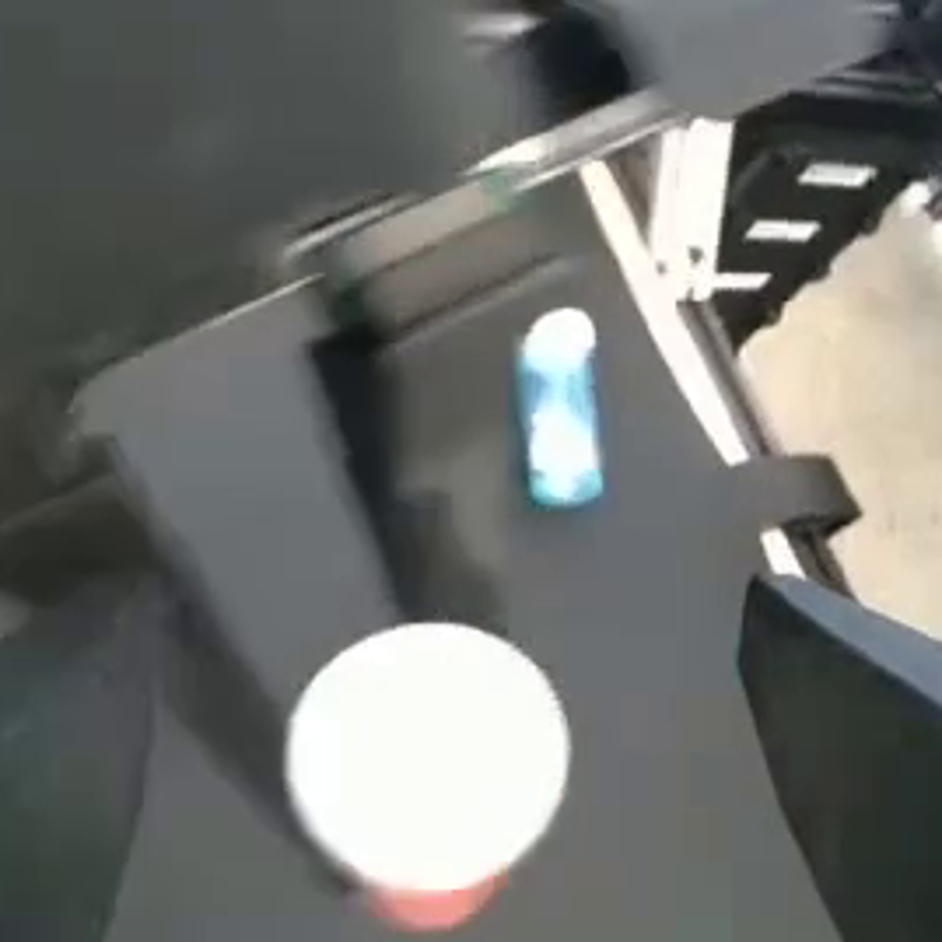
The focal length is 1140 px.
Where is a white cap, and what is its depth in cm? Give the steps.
Pixel: (428, 744)
Edge pixels: (288, 758), (569, 758)
Apparent span = 569 − 288 = 281 px
Physical span ≈ 2.9 cm
Distance = focal length × physical span / apparent span = 1140 × 2.9 / 281 = 11.8 cm
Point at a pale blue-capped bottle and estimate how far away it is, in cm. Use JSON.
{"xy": [562, 449], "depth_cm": 37.5}
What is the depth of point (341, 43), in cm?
7.8
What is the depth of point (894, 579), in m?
1.636
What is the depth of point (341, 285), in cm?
14.6
